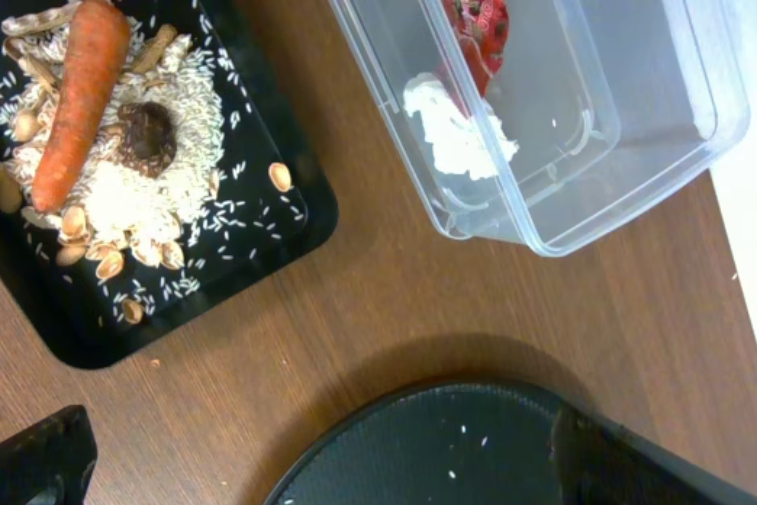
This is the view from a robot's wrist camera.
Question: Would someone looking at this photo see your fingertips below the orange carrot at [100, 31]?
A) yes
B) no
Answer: A) yes

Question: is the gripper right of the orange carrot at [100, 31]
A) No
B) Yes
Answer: B) Yes

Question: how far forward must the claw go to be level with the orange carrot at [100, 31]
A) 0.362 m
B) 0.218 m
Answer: B) 0.218 m

